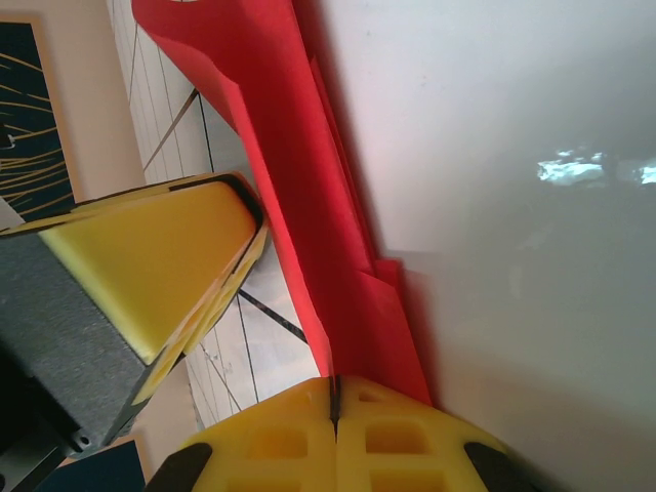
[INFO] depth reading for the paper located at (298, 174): 9 centimetres
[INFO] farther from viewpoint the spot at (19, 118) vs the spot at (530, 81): The spot at (19, 118)
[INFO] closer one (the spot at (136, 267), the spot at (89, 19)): The spot at (136, 267)
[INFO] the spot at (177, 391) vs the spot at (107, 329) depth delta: 66 centimetres
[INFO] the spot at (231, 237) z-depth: 9 centimetres
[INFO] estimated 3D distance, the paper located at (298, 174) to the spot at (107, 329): 5 centimetres
